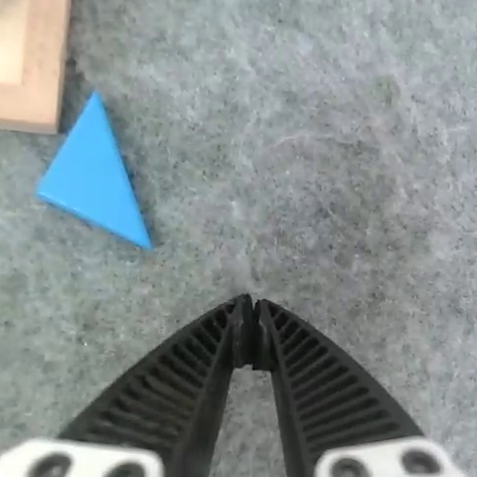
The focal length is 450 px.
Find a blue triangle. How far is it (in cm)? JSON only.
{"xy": [94, 180], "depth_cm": 13.1}
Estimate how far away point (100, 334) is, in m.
0.134
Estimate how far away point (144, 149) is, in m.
0.146
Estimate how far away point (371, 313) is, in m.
0.166
